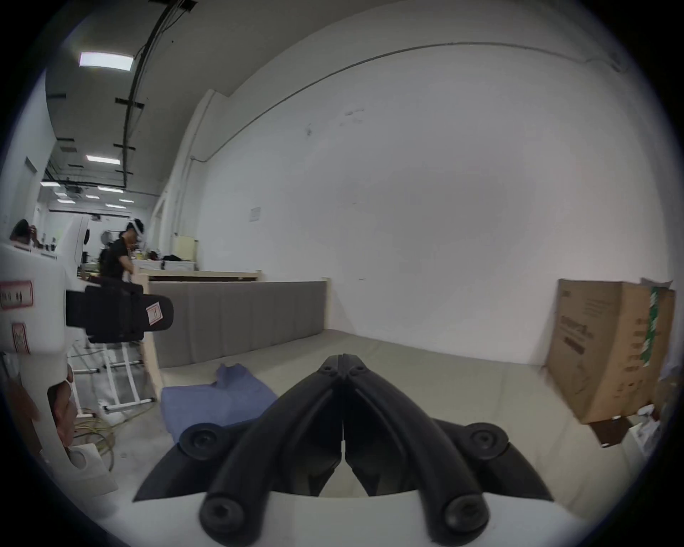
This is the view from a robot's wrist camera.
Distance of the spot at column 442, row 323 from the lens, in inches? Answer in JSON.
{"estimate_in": 42.0}
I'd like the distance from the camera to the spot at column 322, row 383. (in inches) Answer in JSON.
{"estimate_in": 3.2}
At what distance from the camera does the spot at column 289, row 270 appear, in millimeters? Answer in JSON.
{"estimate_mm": 1764}
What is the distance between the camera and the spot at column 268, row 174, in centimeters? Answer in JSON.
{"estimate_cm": 201.8}
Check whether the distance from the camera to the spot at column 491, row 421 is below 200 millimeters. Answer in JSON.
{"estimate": false}
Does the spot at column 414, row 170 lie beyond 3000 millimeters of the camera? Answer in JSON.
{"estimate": false}
